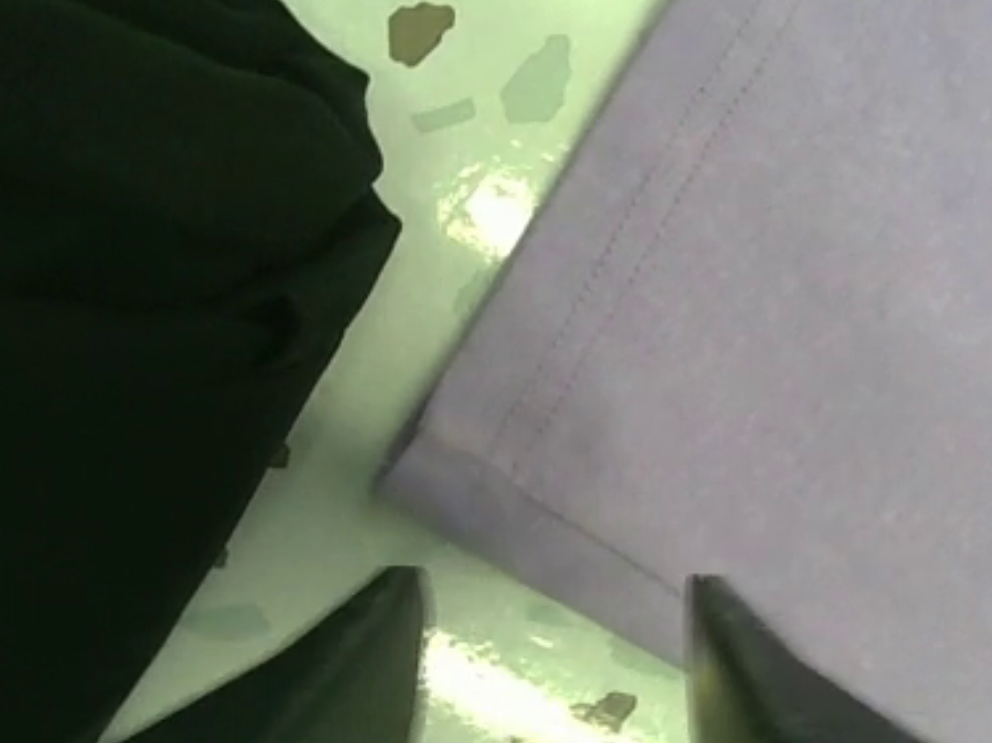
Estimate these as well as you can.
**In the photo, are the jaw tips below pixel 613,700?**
no

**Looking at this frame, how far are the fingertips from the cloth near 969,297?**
11.0 centimeters

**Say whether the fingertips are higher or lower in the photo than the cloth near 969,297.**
lower

